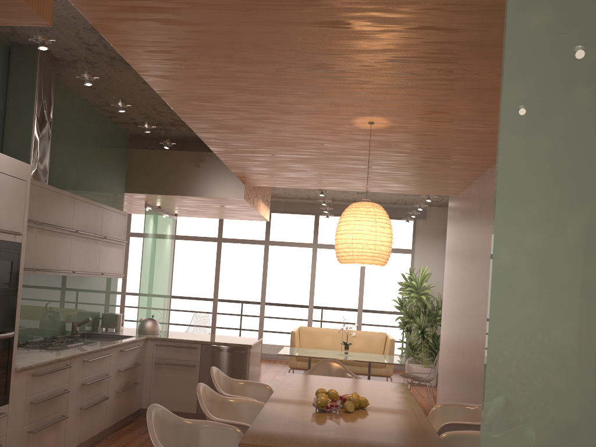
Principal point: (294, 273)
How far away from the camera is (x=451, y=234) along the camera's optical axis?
6.30 metres

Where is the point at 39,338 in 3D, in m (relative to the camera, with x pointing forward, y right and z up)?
(4.94, -2.45, -0.63)

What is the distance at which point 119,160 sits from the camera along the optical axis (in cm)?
637

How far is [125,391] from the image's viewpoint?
17.4 ft

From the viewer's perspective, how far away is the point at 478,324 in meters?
4.82

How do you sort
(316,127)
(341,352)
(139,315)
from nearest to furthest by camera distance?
1. (316,127)
2. (139,315)
3. (341,352)

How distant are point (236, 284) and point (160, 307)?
9.23 ft

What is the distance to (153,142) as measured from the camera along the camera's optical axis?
7.00 metres

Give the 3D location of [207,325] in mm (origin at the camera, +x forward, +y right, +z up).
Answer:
(10632, -1797, -1069)

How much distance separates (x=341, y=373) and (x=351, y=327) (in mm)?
2772

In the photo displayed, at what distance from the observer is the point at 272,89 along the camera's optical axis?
3.21 meters

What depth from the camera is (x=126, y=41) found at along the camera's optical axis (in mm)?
2675

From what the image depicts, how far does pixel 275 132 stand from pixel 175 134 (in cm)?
287

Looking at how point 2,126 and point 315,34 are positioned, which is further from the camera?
point 2,126

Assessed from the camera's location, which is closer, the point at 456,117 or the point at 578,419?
the point at 578,419

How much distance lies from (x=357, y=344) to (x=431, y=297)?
5.21 feet

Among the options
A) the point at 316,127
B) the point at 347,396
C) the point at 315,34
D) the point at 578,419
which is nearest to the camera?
the point at 578,419

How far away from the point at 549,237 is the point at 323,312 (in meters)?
9.78

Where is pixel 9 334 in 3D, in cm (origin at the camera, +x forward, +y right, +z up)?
(333, -185, -40)

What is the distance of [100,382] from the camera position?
4.73m

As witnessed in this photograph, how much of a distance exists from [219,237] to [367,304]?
3.42 m

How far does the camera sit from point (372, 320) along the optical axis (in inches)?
417

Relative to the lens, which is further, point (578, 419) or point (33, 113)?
point (33, 113)
